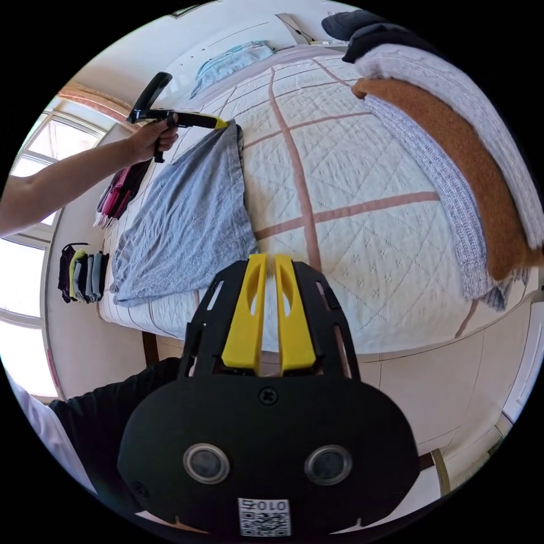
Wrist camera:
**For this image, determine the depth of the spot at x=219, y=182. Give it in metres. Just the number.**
0.243

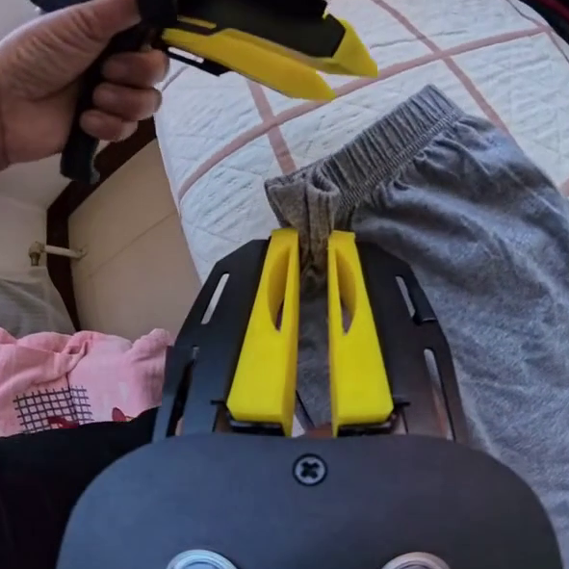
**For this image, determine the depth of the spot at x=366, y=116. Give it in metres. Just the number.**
0.165

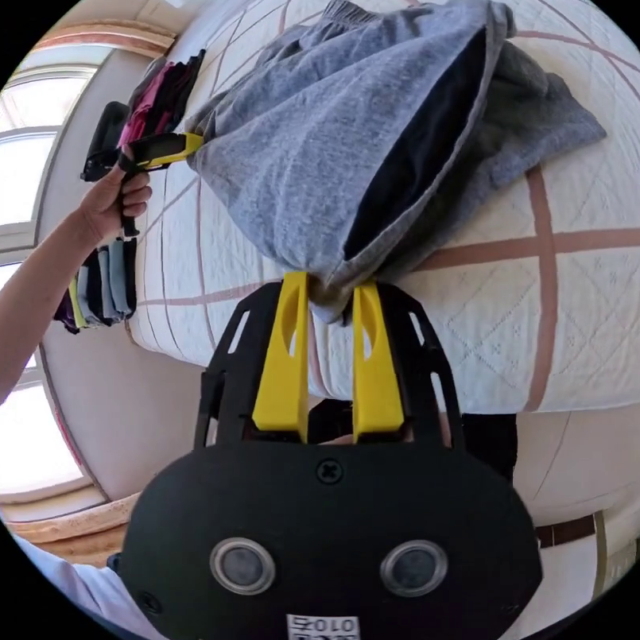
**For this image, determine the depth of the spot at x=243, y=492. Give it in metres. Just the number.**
0.043

